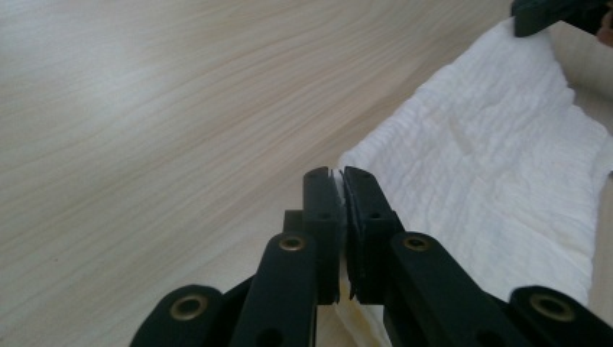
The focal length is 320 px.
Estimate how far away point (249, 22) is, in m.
0.273
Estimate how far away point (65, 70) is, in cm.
19.9
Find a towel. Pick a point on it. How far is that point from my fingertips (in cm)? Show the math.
Where the fingertips would meet: at (333, 194), depth: about 11.4 cm
Towel: at (487, 155), depth: about 21.3 cm
Forward = object depth - fingertip depth = 21.3 - 11.4 = 9.9 cm
Right of the fingertips: about 11.4 cm
Down from the fingertips: about -2.0 cm
Total distance = sqrt(forward^2 + right^2 + down^2) = sqrt(9.9^2 + 11.4^2 + (-2.0)^2) = 15.2 cm
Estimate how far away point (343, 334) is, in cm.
12.5
